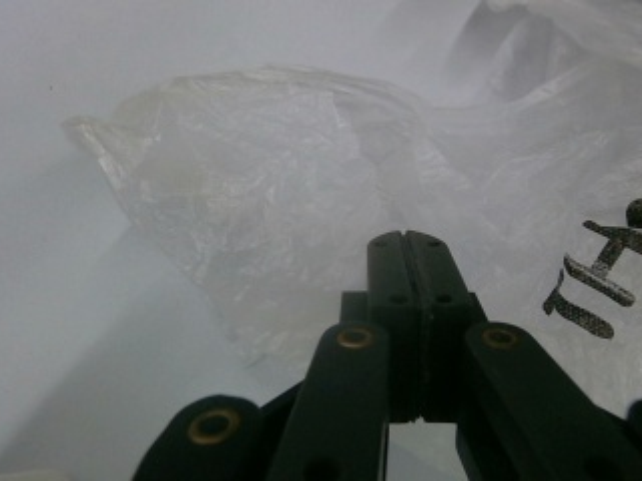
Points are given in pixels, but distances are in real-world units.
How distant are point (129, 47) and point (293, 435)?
18.6 centimetres

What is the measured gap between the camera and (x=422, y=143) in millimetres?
184

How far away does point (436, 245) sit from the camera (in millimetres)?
105

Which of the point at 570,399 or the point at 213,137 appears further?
the point at 213,137

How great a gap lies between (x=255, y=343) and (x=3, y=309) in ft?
0.264

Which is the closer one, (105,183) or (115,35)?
(105,183)

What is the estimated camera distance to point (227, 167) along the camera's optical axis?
0.167 meters

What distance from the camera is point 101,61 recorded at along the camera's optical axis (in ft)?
0.602

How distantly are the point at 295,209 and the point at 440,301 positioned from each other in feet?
0.311

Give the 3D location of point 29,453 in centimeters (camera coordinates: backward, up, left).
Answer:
(-13.5, -6.2, 8.5)

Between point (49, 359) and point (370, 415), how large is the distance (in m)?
0.128

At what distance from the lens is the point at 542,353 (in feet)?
0.212

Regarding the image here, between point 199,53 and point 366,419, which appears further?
point 199,53

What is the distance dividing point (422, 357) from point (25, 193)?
0.152 m

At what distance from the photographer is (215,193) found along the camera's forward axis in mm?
162

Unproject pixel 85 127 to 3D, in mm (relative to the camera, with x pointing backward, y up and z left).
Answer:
(-167, 42, 86)

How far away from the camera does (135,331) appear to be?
149mm

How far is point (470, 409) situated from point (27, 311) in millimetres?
142

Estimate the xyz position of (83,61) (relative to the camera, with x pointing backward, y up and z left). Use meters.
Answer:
(-0.183, 0.072, 0.094)

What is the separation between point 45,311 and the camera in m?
0.149

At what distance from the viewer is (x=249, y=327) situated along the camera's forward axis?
146mm

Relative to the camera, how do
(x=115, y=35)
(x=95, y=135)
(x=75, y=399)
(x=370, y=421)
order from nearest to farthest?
(x=370, y=421) < (x=75, y=399) < (x=95, y=135) < (x=115, y=35)

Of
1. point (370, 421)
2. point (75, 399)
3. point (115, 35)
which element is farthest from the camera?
point (115, 35)
